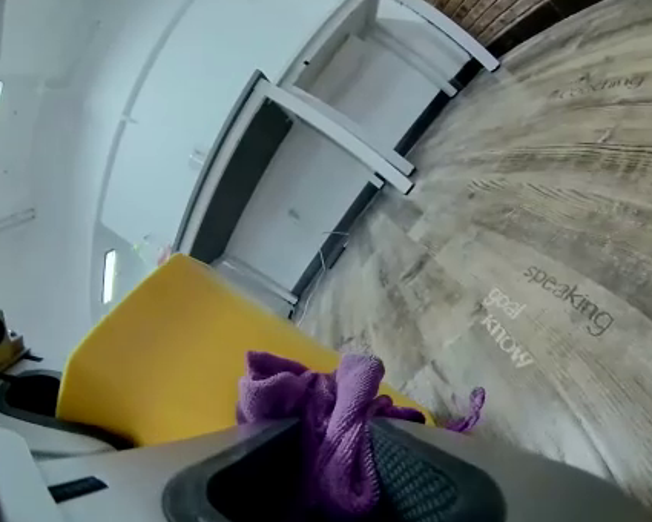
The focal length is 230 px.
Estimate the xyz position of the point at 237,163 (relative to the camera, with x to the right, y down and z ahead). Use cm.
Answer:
(-41.1, -46.2, 103.7)

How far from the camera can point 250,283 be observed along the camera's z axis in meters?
1.79

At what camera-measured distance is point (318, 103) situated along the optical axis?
3.326 ft

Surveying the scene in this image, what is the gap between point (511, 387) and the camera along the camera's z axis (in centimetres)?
15.5

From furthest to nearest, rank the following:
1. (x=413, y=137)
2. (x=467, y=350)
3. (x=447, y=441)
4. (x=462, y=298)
1. (x=413, y=137)
2. (x=462, y=298)
3. (x=467, y=350)
4. (x=447, y=441)

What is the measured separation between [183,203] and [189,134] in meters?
0.52

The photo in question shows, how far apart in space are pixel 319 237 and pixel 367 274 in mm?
1066

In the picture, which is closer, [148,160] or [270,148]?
[270,148]

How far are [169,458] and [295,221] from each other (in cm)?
173.8

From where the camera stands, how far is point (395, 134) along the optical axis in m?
1.49

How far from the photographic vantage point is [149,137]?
1.54 meters

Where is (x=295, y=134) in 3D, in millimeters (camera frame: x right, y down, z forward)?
(-208, -861, 1514)

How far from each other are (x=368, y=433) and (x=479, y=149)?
0.71 metres

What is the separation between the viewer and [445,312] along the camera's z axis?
0.31 meters

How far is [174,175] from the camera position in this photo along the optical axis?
163.1 centimetres

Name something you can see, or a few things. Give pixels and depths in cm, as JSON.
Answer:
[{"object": "cloth", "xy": [327, 439], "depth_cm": 8.2}]

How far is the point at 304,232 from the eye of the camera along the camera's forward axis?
1.76 m

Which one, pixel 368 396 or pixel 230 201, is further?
pixel 230 201
